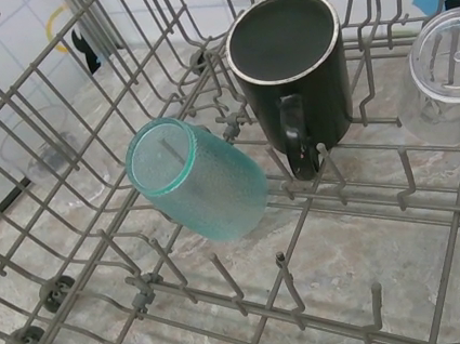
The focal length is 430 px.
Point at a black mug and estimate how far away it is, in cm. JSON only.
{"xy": [285, 52], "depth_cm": 28.5}
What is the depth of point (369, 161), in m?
0.383
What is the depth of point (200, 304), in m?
0.359
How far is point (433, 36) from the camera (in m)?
0.256
